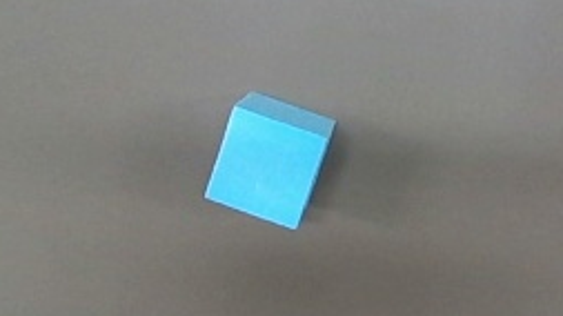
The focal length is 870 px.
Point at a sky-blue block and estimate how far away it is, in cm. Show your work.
Pixel: (277, 143)
Endpoints: (249, 214), (288, 105)
Size in the image = √((288 − 249)² + (214 − 105)²) = 116 px
Physical size ≈ 7.1 cm
Distance = focal length × physical size ÷ size in the image = 870 × 7.1 ÷ 116 = 53.2 cm
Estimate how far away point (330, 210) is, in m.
0.577
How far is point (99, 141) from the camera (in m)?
0.574
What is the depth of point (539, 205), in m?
0.569
